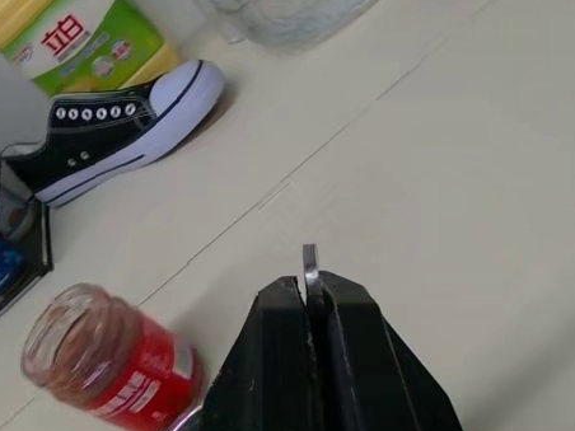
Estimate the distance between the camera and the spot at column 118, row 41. The spot at column 118, row 41 sits 20.8 inches from the camera.
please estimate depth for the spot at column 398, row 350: The spot at column 398, row 350 has a depth from the camera of 2.9 inches.
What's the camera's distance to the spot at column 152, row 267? By my estimate, the spot at column 152, row 267 is 14.6 inches from the camera.
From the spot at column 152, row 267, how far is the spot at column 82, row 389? From the spot at column 152, row 267 to the spot at column 82, row 389 it is 6.1 inches.
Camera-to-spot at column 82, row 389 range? Along the camera's viewing axis, the spot at column 82, row 389 is 8.7 inches out.
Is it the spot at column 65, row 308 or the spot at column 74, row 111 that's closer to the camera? Of the spot at column 65, row 308 and the spot at column 74, row 111, the camera is closer to the spot at column 65, row 308.
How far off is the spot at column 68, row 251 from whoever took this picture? From the viewpoint of this photo, the spot at column 68, row 251 is 18.7 inches away.
